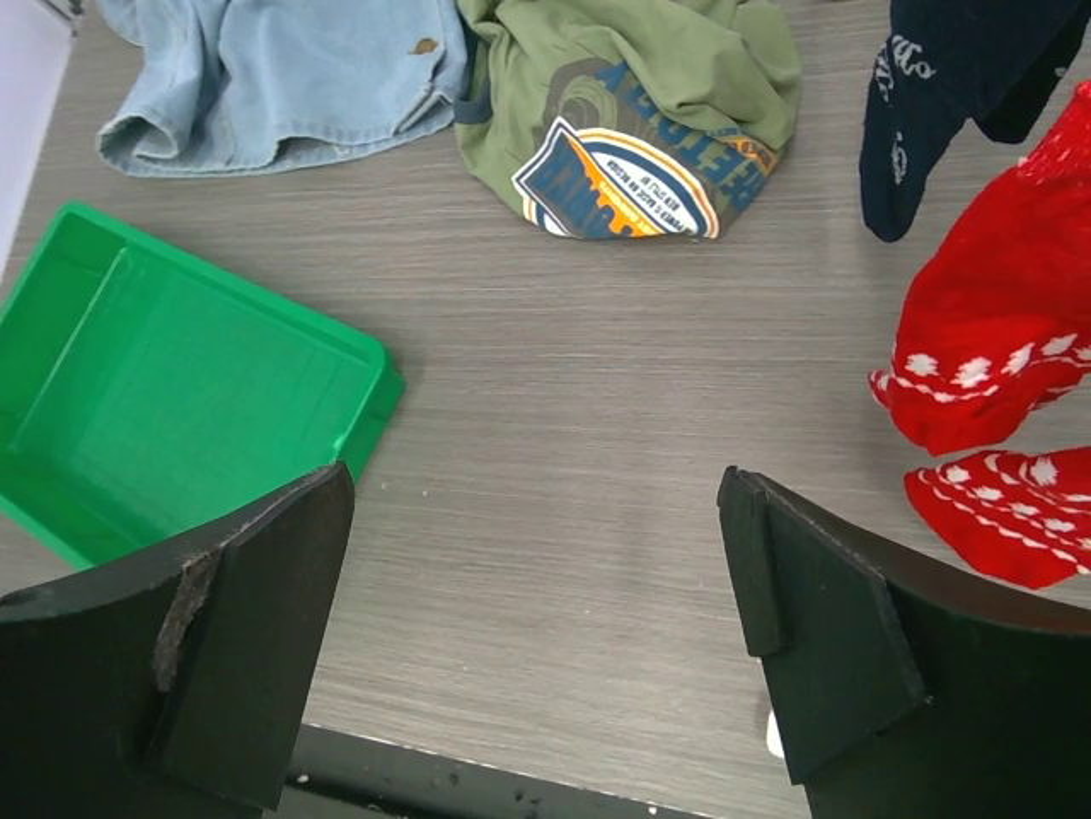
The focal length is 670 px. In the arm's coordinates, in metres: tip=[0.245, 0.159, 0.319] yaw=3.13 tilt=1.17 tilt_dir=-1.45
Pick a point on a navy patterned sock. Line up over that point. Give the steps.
Navy patterned sock: pixel (928, 103)
Spot straight below the gripper: (683, 562)
Error right in the picture ≈ 0.125 m
Error up in the picture ≈ 0.163 m
Picture right, in the arm's axes = (cos(yaw), sin(yaw)) = (cos(3.13), sin(3.13)) = (-1.000, 0.012)
Picture up, in the arm's axes = (-sin(yaw), cos(yaw)) = (-0.012, -1.000)
Move = error right × picture right + error up × picture up = 0.125 × (-1.000, 0.012) + 0.163 × (-0.012, -1.000) = (-0.127, -0.162) m
Goal = tip + move = (0.245, 0.159) + (-0.127, -0.162) = (0.118, -0.003) m
Length of the move = √((-0.127)² + (-0.162)²) = 0.206 m
Lined up before the move (within 0.02 m)? 0.206 ≥ 0.02, so no
